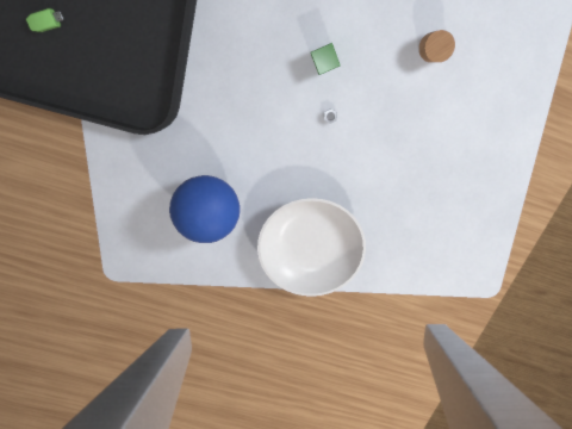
Question: How much distance separates the camera from the tray seen at 73,60 (cm)? Reply in plain English.
Answer: Looks like 39.5 cm.

Question: The block seen at 325,58 is how far from the camera (cm)? Reply in plain English.
Answer: Somewhere near 36.4 cm.

Question: Give me the direct distance from the cylinder seen at 436,47 to the nut seen at 327,112. (Unit: cm) Reply in plain English.
Answer: ~11.8 cm

Question: What's the straight distance from the bowl seen at 311,247 over to the plug seen at 44,20 (cm)? Reply in plain English.
Answer: They're about 33.7 cm apart.

Question: closer one? the bowl seen at 311,247 / the ball seen at 204,209
Reply in plain English.
Answer: the ball

Question: Estimate how far from the lens the nut seen at 327,112 is. (Unit: cm) Reply in plain English.
Answer: Somewhere near 39.6 cm.

Question: Compared with the cylinder seen at 436,47, is the spot at pixel 49,319 closer to the camera? Reply YES or NO.
Answer: NO

Question: What distance separates the block seen at 325,58 from the spot at pixel 49,319 (cm)? Reply in plain English.
Answer: 45.3 cm

